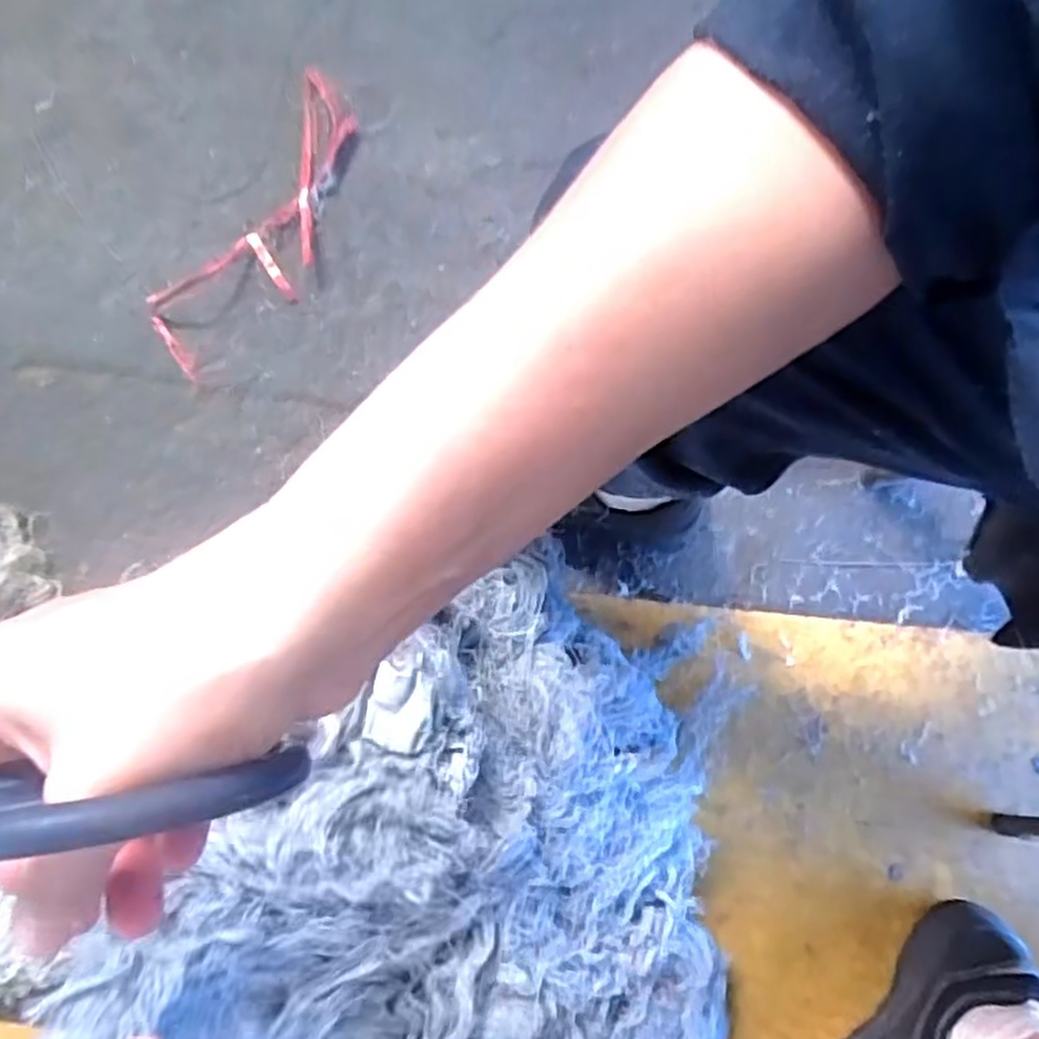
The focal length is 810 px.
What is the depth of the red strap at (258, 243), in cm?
80.7
